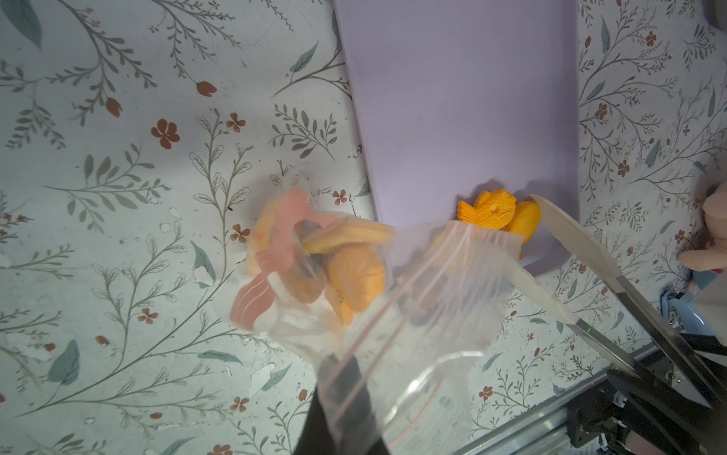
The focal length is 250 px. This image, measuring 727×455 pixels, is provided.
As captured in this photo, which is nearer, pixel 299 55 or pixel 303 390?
pixel 299 55

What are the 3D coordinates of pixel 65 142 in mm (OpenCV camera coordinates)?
(-176, -49, 159)

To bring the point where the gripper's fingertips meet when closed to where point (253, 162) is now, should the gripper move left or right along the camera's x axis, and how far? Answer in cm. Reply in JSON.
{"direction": "left", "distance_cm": 6.9}

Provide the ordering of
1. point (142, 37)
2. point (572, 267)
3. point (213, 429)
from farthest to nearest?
point (572, 267) > point (213, 429) > point (142, 37)

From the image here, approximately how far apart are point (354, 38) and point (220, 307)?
21.7 cm

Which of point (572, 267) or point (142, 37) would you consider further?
point (572, 267)

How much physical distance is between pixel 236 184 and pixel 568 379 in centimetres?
45.7

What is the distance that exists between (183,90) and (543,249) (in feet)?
1.179

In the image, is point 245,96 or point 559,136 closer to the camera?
point 245,96

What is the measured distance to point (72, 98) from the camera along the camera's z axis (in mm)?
156

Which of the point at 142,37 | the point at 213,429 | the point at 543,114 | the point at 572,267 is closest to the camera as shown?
the point at 142,37

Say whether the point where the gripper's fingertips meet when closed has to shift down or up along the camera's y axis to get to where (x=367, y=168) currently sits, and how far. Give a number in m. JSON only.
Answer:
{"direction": "up", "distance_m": 0.094}

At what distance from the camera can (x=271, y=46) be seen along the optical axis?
0.584 feet

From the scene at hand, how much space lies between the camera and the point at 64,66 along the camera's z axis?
6.00 inches

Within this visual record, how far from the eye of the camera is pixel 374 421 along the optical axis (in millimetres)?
66

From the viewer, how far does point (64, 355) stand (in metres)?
0.180

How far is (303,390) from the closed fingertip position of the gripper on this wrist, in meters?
0.167

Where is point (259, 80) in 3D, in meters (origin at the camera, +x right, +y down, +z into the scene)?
(-0.061, -0.096, 0.180)

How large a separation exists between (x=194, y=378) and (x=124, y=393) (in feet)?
0.159

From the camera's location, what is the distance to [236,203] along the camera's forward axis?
0.190 m

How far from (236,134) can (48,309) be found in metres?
0.169

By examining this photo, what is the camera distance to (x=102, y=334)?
0.183 m

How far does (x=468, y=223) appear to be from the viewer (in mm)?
237

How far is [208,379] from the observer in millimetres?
208

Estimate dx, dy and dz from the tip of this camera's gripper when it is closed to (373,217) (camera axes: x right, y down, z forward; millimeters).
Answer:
(23, -57, 121)

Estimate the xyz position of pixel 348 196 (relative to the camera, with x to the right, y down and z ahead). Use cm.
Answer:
(0.2, -2.2, 20.9)

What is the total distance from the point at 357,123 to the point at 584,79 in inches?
9.49
